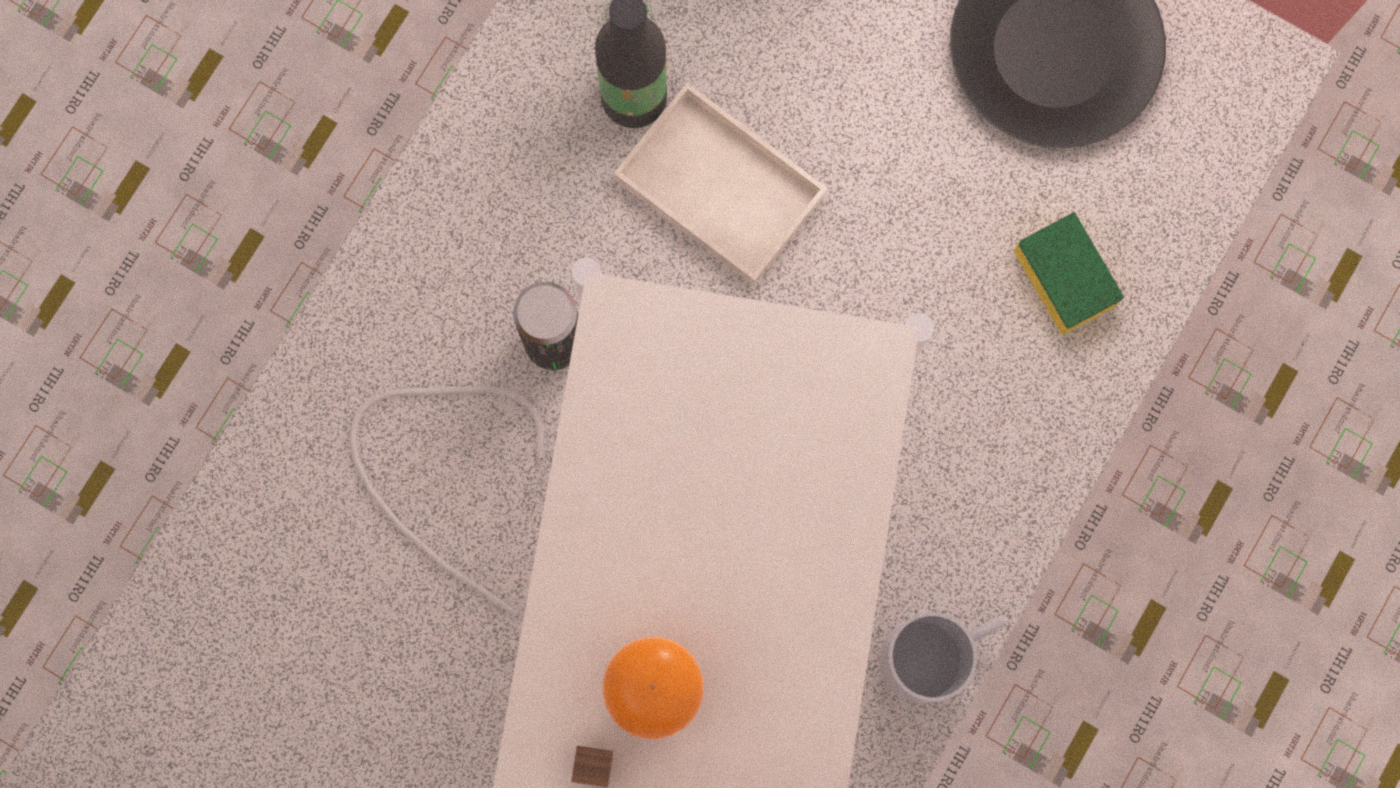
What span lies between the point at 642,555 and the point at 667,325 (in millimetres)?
149

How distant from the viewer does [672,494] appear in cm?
138.4

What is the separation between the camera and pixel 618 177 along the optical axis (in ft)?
6.345

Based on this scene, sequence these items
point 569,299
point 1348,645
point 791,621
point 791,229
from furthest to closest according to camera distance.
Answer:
point 1348,645
point 791,229
point 569,299
point 791,621

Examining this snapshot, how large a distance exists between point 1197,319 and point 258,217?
3.849 ft

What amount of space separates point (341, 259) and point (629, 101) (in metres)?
0.297

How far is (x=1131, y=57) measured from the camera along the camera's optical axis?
196.7cm

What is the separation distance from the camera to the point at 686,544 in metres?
1.379

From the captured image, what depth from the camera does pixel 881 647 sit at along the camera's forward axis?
1.883 metres

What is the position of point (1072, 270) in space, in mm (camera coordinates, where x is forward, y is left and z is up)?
(1908, -327, 108)

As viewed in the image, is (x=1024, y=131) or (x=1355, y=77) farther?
(x=1355, y=77)

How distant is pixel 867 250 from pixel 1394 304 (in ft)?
3.407

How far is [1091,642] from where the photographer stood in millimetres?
2631

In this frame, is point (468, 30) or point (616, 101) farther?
point (468, 30)

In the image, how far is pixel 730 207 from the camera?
1948 mm

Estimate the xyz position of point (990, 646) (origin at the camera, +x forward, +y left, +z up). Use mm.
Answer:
(1890, -252, -219)

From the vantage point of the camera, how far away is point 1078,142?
1.944 m
